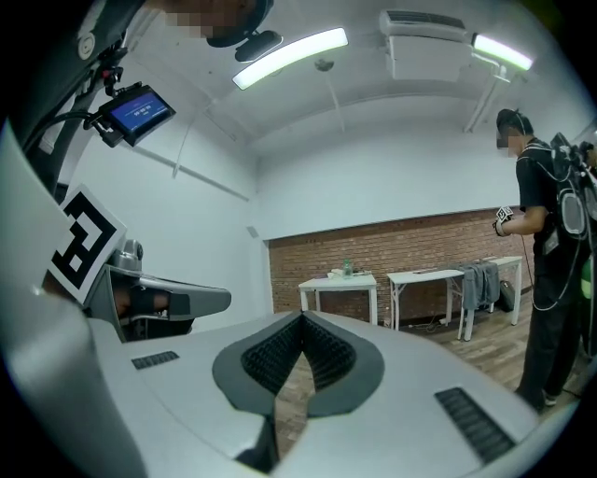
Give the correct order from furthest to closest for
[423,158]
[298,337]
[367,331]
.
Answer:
[423,158] → [298,337] → [367,331]

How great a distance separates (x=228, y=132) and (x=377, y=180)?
7.894ft

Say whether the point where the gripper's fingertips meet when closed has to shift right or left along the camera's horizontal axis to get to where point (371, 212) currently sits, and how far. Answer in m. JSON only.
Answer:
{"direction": "right", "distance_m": 0.881}

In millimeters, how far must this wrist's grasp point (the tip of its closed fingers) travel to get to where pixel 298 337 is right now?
24

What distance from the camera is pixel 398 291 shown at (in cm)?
117.2

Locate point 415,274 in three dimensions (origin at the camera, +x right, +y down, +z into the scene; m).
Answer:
(1.216, 0.360, 1.272)

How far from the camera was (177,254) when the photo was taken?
1.149 m

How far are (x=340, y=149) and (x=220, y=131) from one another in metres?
1.892

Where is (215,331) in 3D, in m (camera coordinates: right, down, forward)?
(-0.052, 0.054, 0.067)

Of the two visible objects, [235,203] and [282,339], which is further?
[235,203]

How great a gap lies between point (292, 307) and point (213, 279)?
1233 mm

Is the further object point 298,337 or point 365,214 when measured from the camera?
point 365,214

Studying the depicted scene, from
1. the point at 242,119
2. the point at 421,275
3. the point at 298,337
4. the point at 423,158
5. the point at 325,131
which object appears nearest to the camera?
the point at 298,337

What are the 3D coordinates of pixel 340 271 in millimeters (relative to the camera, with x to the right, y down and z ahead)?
(488, 395, 1775)

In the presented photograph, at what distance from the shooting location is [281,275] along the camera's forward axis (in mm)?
2228

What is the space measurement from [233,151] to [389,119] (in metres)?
2.598

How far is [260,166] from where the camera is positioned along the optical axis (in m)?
2.528

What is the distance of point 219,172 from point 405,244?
105.74 inches

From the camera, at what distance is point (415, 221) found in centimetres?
156.4

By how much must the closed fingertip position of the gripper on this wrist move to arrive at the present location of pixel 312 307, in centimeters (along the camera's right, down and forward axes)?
(14.6, 92.0, 183.1)

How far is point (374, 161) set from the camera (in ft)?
5.642

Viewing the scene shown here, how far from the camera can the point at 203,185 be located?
1.476 meters

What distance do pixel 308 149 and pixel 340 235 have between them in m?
1.551

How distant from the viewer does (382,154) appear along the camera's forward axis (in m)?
1.679

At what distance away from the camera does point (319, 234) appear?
2069 millimetres

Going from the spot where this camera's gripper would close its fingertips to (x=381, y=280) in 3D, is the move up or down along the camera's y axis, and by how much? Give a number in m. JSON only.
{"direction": "down", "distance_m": 0.460}

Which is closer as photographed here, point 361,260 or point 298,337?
point 298,337
